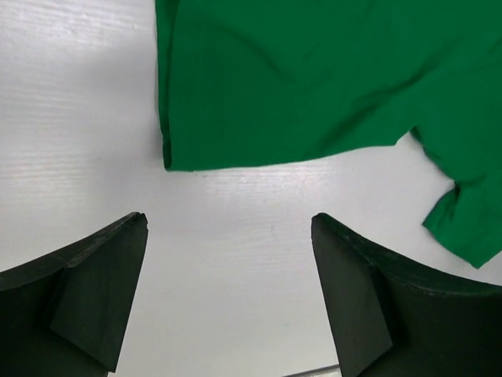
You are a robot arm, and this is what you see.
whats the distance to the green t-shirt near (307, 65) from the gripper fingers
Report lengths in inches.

5.9 inches

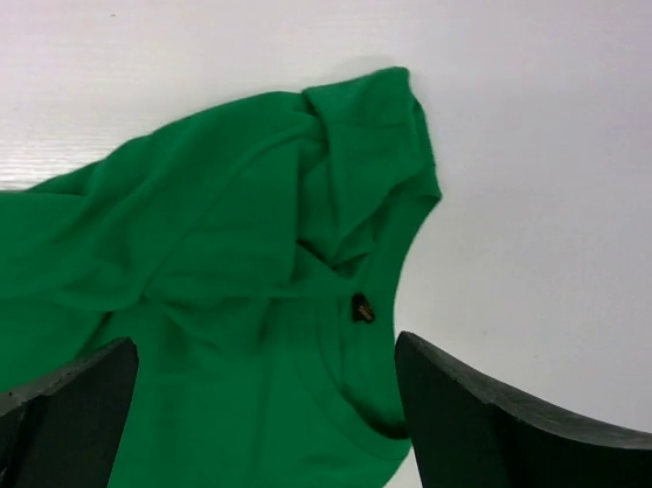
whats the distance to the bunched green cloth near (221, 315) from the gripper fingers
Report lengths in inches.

5.5 inches

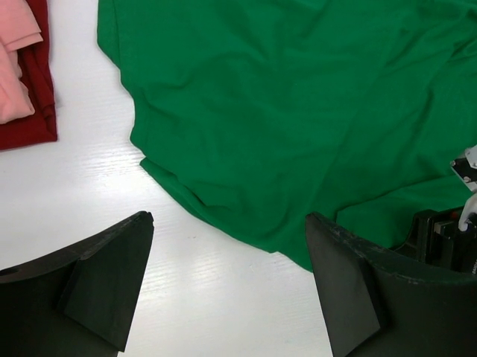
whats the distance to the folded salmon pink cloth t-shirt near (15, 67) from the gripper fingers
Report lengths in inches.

12.4 inches

